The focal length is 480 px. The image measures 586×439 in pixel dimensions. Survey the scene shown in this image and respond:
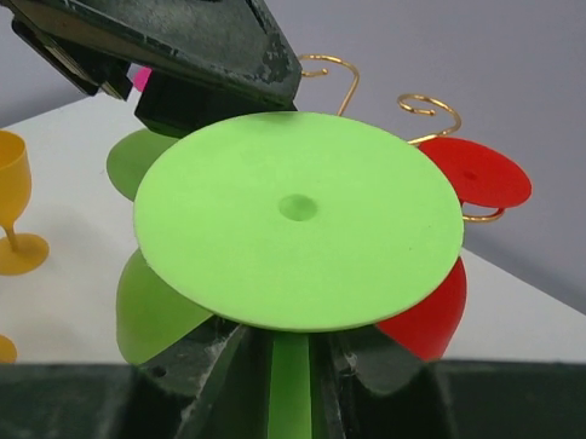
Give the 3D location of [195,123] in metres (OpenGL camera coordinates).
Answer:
(-0.039, 0.038, -0.192)

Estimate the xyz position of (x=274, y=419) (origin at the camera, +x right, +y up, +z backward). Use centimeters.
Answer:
(-0.4, -4.5, -10.6)

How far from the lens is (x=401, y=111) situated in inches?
29.81

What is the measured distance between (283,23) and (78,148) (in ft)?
1.338

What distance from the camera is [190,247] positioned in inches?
3.78

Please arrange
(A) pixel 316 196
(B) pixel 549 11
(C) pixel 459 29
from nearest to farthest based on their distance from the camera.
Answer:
(A) pixel 316 196 < (B) pixel 549 11 < (C) pixel 459 29

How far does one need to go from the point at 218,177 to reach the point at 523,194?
23.1 centimetres

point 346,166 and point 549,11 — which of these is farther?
point 549,11

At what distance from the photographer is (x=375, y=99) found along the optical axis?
30.46 inches

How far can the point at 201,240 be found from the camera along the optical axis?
0.097m

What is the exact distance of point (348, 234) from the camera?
10.0cm

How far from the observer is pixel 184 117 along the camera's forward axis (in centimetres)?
19.3

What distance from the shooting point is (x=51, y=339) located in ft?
1.774

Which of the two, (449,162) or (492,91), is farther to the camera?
(492,91)

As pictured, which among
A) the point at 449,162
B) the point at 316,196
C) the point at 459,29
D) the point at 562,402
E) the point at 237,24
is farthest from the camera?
the point at 459,29

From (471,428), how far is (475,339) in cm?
66.1

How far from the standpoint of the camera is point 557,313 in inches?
27.14

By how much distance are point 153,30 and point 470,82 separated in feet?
2.051

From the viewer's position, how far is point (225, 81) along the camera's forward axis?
5.21 inches

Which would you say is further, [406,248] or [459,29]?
[459,29]

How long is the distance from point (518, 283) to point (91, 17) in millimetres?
736

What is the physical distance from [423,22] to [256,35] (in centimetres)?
60.7

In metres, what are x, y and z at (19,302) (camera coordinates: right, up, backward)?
(-0.328, -0.100, -0.569)
